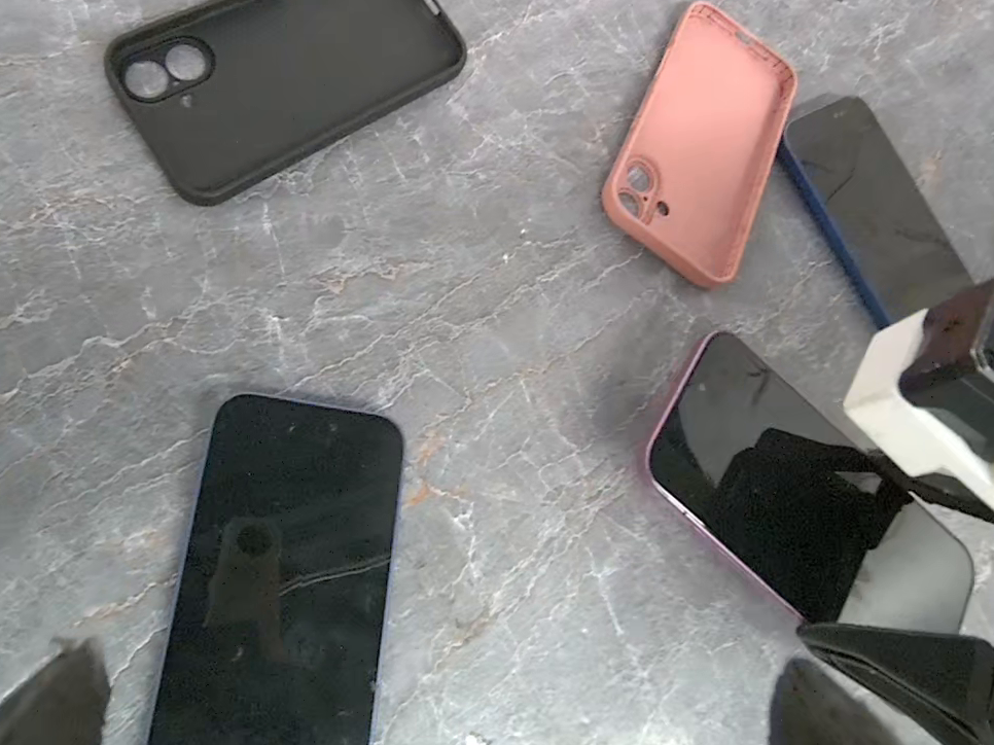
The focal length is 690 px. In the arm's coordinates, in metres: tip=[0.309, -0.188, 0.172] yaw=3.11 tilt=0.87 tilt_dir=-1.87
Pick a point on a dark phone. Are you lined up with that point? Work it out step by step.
Dark phone: at (272, 645)
Going straight down, the gripper lands at: (290, 620)
Gap right in the picture ~ -0.006 m
Gap up in the picture ~ -0.007 m
Picture right, in the arm's axes = (cos(yaw), sin(yaw)) = (cos(3.11), sin(3.11)) = (-1.000, 0.032)
Picture up, in the arm's axes = (-sin(yaw), cos(yaw)) = (-0.032, -1.000)
Move = gap right * picture right + gap up * picture up = -0.006 * (-1.000, 0.032) + (-0.007) * (-0.032, -1.000) = (0.006, 0.007) m
Target = tip + move = (0.309, -0.188) + (0.006, 0.007) = (0.315, -0.181) m
Length of the move = sqrt(0.006**2 + 0.007**2) = 0.009 m
Lined up (within 0.02 m)? 0.009 < 0.02, so yes
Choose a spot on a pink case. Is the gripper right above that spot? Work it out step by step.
Pink case: at (699, 141)
Going straight down, the gripper lands at: (290, 620)
Gap right in the picture ~ 0.195 m
Gap up in the picture ~ 0.209 m
Picture right, in the arm's axes = (cos(yaw), sin(yaw)) = (cos(3.11), sin(3.11)) = (-1.000, 0.032)
Picture up, in the arm's axes = (-sin(yaw), cos(yaw)) = (-0.032, -1.000)
Move = gap right * picture right + gap up * picture up = 0.195 * (-1.000, 0.032) + 0.209 * (-0.032, -1.000) = (-0.202, -0.203) m
Target = tip + move = (0.309, -0.188) + (-0.202, -0.203) = (0.107, -0.391) m
Length of the move = sqrt((-0.202)**2 + (-0.203)**2) = 0.286 m
Lined up (within 0.02 m)? 0.286 >= 0.02, so no
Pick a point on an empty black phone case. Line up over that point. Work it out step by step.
Empty black phone case: at (282, 71)
Going straight down, the gripper lands at: (290, 620)
Gap right in the picture ~ -0.017 m
Gap up in the picture ~ 0.205 m
Picture right, in the arm's axes = (cos(yaw), sin(yaw)) = (cos(3.11), sin(3.11)) = (-1.000, 0.032)
Picture up, in the arm's axes = (-sin(yaw), cos(yaw)) = (-0.032, -1.000)
Move = gap right * picture right + gap up * picture up = -0.017 * (-1.000, 0.032) + 0.205 * (-0.032, -1.000) = (0.010, -0.206) m
Target = tip + move = (0.309, -0.188) + (0.010, -0.206) = (0.319, -0.394) m
Length of the move = sqrt(0.010**2 + (-0.206)**2) = 0.206 m
Lined up to begin with (within 0.02 m)? 0.206 >= 0.02, so no
